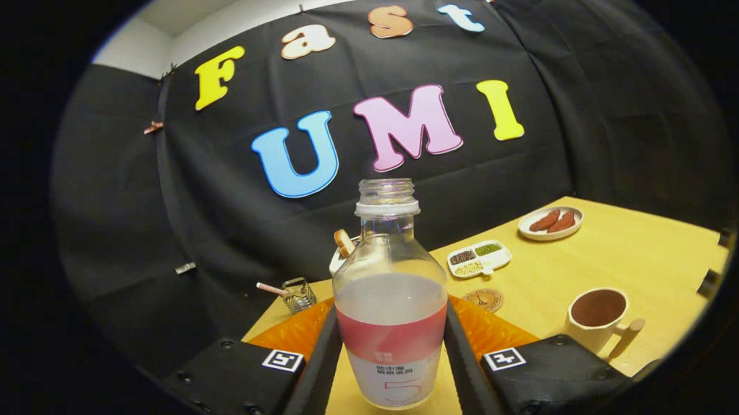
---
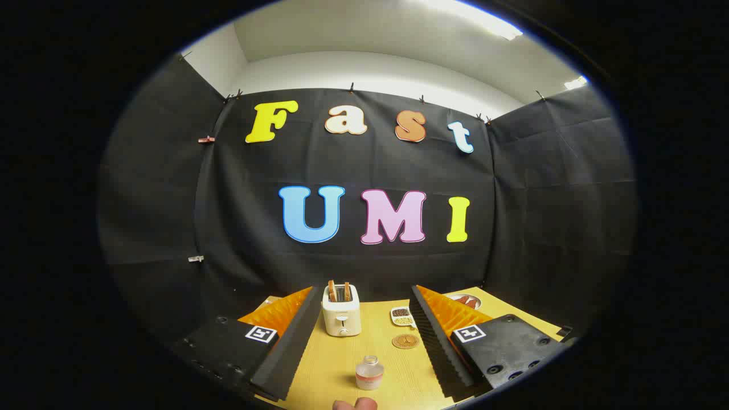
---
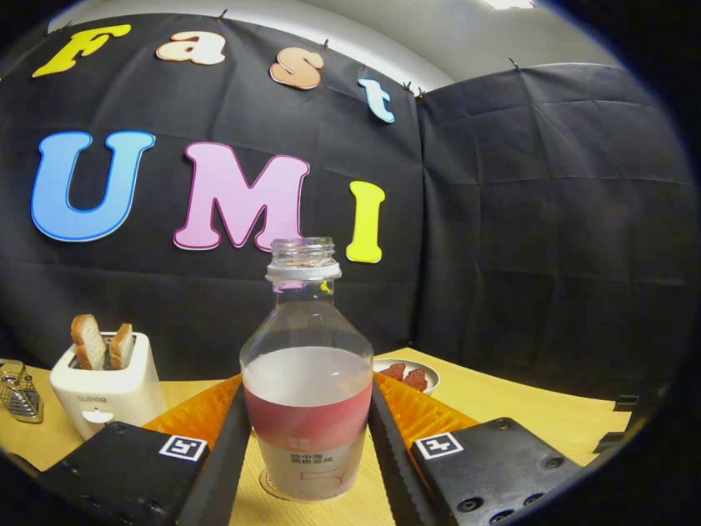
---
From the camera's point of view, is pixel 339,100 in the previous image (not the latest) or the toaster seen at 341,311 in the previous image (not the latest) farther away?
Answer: pixel 339,100 in the previous image (not the latest)
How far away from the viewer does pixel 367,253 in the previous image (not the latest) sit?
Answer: approximately 913 millimetres
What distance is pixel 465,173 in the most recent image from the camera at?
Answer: approximately 1084 millimetres
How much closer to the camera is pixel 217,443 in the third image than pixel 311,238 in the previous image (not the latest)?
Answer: 782 millimetres
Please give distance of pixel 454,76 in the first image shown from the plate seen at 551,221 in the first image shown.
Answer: approximately 730 millimetres
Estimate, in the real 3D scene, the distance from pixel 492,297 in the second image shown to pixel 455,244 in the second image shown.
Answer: approximately 448 millimetres
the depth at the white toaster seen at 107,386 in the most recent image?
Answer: approximately 164 millimetres
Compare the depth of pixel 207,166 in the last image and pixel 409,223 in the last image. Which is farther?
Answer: pixel 409,223 in the last image
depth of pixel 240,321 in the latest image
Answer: approximately 625 millimetres
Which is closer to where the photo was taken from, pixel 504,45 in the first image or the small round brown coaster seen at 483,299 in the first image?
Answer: the small round brown coaster seen at 483,299 in the first image
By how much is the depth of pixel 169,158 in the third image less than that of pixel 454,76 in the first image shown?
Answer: 289 millimetres
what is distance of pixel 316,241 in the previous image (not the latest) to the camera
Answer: approximately 857 millimetres
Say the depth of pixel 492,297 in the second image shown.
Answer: approximately 726 millimetres
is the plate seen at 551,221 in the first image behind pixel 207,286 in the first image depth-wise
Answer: no
